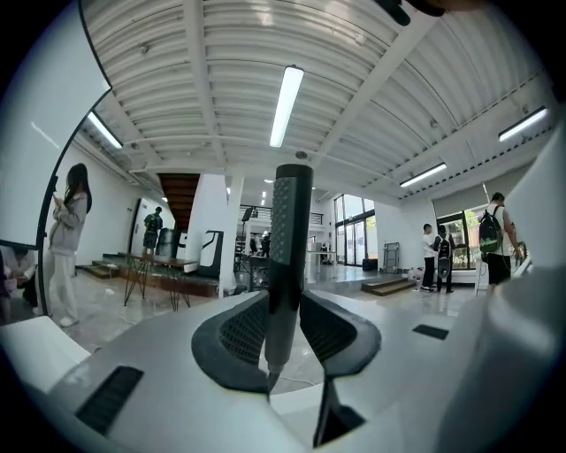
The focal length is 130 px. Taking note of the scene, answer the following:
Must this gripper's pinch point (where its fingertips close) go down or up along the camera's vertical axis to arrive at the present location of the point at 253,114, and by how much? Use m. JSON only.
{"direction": "up", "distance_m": 1.758}

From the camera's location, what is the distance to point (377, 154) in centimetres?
222.7

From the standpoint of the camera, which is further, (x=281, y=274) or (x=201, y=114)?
(x=201, y=114)

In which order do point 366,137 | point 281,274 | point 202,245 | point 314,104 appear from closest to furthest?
point 281,274 < point 314,104 < point 366,137 < point 202,245

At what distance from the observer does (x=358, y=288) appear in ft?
10.194

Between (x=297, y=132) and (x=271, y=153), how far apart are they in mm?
771

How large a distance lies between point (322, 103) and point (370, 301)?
3640 mm

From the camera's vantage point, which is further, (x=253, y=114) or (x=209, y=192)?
(x=209, y=192)

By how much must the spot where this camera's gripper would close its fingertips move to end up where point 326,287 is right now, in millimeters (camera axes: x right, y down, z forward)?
(1013, 1417, 2818)

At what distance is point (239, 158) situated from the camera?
275.8 centimetres

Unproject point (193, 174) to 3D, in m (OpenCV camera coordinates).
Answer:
(-2.441, -1.388, 3.095)

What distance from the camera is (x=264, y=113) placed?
1.666 meters

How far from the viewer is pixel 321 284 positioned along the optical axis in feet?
9.568

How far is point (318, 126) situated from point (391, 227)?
15.357ft

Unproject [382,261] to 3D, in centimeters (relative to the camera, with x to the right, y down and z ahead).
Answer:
(393.0, 141.3, 453.9)

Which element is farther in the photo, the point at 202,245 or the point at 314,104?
the point at 202,245

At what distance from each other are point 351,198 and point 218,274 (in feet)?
20.318

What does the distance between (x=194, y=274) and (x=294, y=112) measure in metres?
3.627

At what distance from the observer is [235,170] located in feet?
9.295

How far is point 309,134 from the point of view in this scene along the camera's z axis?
2017 millimetres

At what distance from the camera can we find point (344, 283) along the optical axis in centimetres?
305.6

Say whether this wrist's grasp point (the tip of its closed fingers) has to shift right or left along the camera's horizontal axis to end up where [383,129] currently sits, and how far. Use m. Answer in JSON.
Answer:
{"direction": "right", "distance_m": 1.645}

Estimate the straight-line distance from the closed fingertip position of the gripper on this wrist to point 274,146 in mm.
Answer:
2258

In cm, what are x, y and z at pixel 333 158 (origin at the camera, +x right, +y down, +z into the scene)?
(94.4, -126.6, 228.3)

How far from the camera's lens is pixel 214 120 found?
65.72 inches

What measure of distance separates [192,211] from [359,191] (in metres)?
4.410

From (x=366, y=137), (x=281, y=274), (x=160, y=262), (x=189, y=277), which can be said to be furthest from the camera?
(x=189, y=277)
